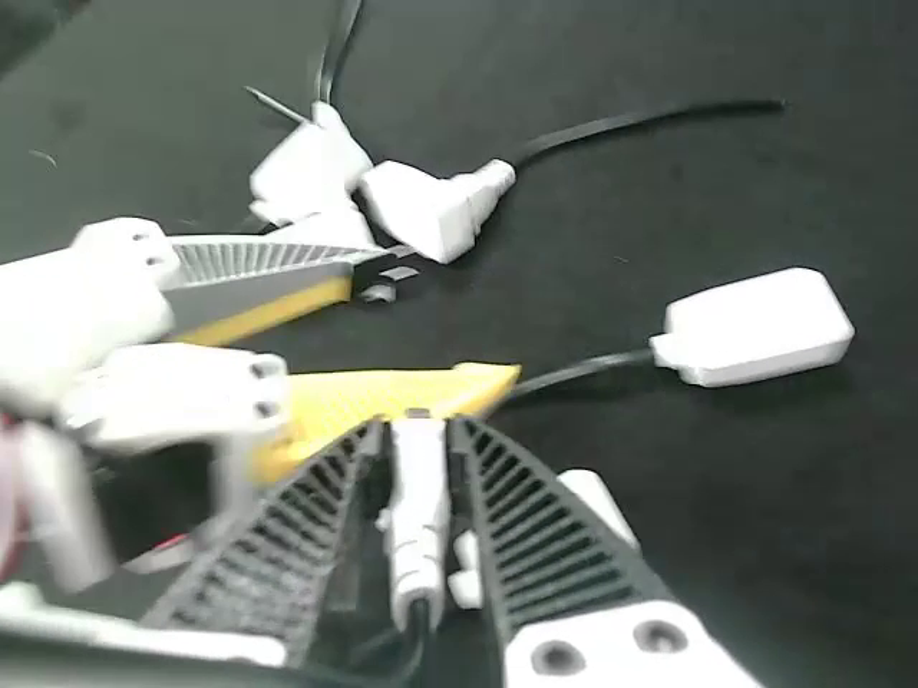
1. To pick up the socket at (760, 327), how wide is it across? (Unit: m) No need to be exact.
Approximately 0.03 meters
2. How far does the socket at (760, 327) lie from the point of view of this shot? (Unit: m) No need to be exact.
Approximately 0.22 meters
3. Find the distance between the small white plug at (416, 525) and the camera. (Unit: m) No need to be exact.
Approximately 0.11 meters
